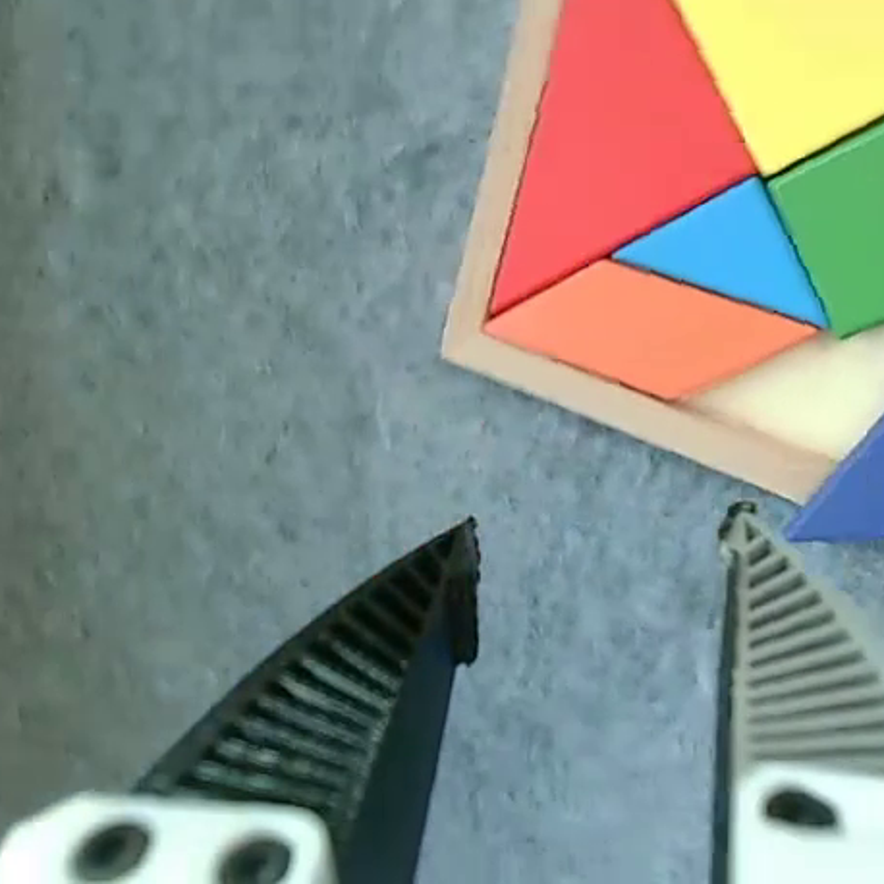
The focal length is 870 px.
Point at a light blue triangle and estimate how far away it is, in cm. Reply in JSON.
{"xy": [730, 248], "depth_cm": 17.9}
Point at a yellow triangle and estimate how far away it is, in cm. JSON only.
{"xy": [817, 45], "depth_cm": 16.4}
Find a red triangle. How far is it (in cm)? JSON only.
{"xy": [635, 141], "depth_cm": 18.1}
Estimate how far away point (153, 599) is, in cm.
29.1
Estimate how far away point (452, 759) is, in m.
0.255
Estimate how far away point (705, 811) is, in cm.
22.5
